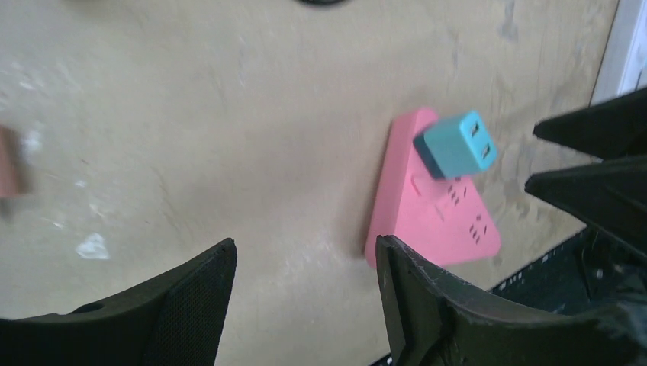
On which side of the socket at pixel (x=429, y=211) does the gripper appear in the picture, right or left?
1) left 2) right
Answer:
1
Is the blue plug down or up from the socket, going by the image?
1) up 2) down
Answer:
1
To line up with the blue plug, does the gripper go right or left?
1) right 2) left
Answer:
1
